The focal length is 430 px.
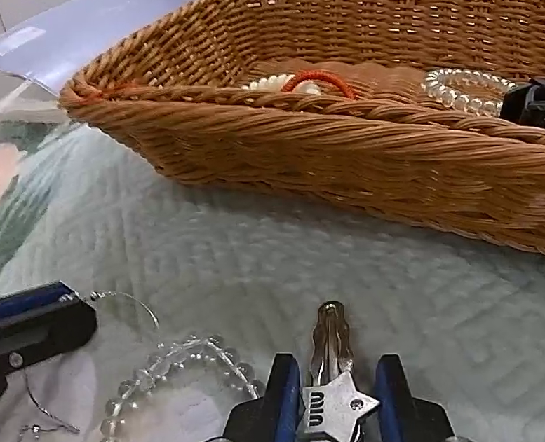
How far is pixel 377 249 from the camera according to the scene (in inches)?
6.22

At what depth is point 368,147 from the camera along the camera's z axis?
4.36 inches

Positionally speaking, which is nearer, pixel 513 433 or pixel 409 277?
pixel 513 433

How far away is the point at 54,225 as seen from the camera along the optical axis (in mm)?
213

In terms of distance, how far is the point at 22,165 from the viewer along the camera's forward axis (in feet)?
0.911

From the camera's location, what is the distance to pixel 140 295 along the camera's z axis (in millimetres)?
166

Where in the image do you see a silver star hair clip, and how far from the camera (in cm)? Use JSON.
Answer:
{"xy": [335, 396], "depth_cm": 11.1}

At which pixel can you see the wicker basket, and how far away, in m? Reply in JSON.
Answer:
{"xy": [407, 184], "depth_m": 0.140}

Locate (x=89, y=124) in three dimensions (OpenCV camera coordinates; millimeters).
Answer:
(-75, -40, 161)

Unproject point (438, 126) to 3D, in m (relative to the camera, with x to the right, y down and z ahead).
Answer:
(0.043, -0.026, 0.106)

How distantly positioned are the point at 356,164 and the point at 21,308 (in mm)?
136

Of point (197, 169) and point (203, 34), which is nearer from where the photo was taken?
point (197, 169)

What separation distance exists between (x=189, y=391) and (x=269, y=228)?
0.244 ft

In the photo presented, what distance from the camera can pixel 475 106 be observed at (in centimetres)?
17.6

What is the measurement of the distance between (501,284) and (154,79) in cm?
19.3

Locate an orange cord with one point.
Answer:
[327, 78]

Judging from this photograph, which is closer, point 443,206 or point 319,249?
point 443,206

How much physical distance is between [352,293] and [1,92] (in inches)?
46.87

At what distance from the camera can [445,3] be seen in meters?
0.226

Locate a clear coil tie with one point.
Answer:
[466,89]

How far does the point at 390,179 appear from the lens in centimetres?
14.0
